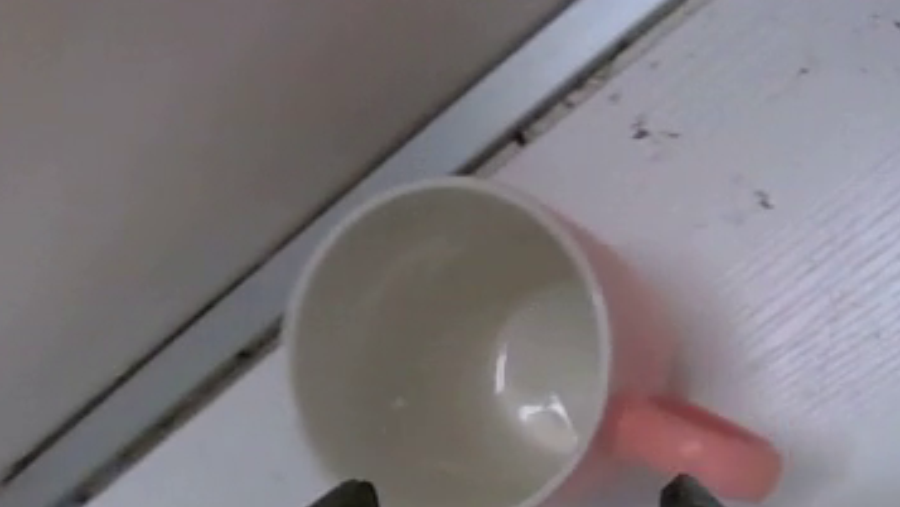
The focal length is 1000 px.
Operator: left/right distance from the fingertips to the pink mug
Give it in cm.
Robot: Close to 1.6 centimeters to the left.
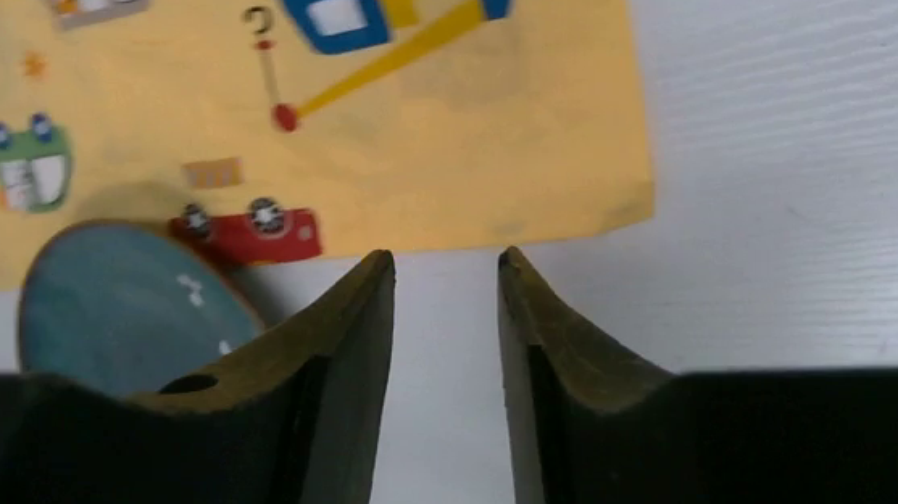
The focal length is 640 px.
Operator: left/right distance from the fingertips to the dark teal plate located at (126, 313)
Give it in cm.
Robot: Close to 17.9 centimeters to the left.
